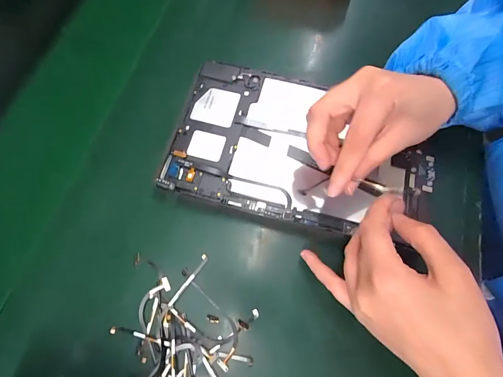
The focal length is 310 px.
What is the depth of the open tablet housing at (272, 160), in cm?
30.4
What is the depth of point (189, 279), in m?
0.276
